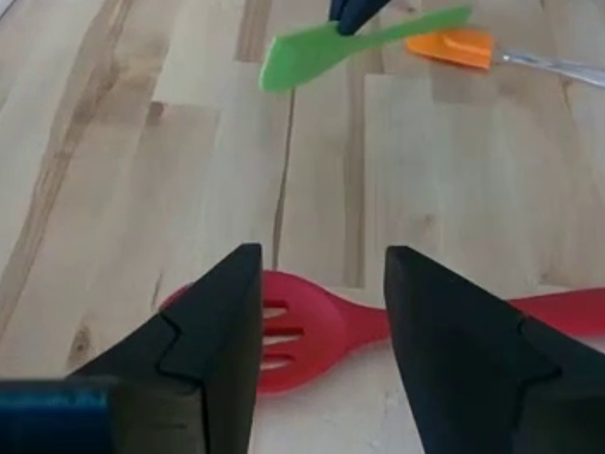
From the end effector fingertips to the green utensil it is 19.1cm.
